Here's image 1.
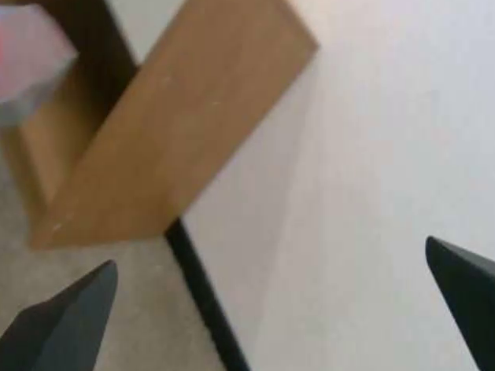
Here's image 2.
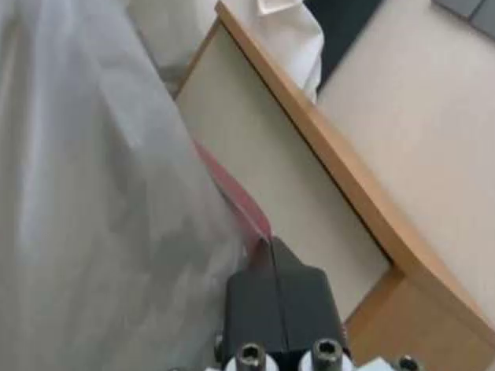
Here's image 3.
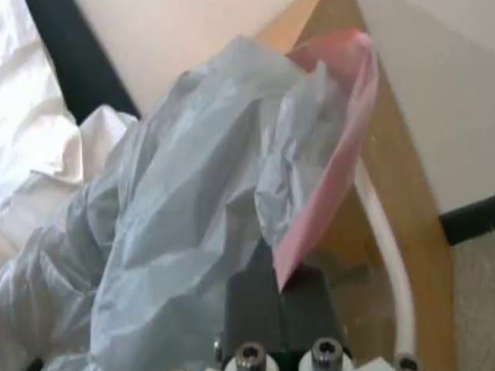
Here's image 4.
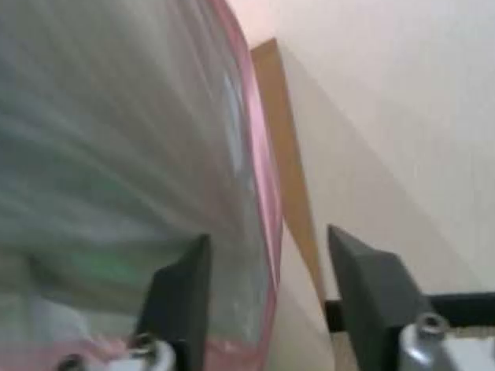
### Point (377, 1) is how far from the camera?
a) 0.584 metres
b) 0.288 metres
a

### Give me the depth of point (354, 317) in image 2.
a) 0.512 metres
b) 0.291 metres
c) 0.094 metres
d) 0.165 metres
b

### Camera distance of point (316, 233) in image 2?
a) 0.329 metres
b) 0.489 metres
a

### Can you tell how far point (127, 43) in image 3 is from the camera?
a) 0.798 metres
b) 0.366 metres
a

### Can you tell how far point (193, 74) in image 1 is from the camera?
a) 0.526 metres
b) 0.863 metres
a

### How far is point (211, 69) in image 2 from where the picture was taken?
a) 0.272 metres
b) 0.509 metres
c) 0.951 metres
b

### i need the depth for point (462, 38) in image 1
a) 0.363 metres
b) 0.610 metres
b

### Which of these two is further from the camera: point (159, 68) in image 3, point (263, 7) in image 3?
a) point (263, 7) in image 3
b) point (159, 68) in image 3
b

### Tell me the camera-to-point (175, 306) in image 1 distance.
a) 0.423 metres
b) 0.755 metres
b

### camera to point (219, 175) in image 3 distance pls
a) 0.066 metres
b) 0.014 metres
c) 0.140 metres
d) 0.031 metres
c

